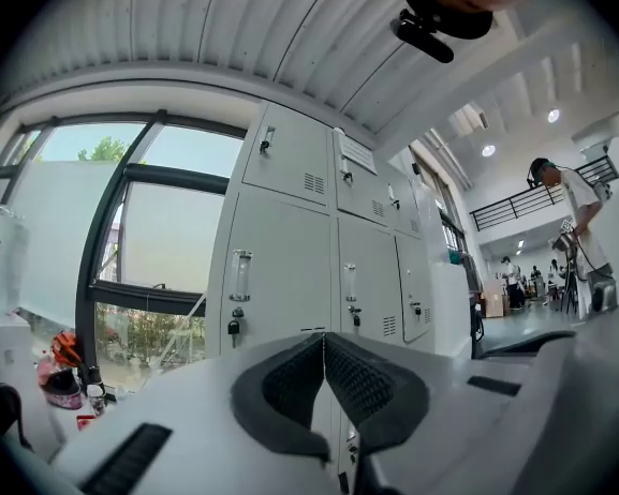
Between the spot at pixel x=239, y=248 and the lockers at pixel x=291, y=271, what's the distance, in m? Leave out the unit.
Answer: 0.127
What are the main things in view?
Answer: The photo shows a black-tipped gripper, grey metal lockers, large windows with plants outside, a balcony railing, and several people in a bright room.
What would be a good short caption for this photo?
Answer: Gripper facing grey lockers beside a window
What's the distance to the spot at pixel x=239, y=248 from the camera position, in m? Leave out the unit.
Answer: 0.339
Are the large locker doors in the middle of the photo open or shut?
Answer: Shut
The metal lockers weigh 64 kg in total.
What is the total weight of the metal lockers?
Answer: The metal lockers weigh 64 kg in total.
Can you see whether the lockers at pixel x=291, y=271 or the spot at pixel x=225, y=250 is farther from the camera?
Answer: lockers at pixel x=291, y=271
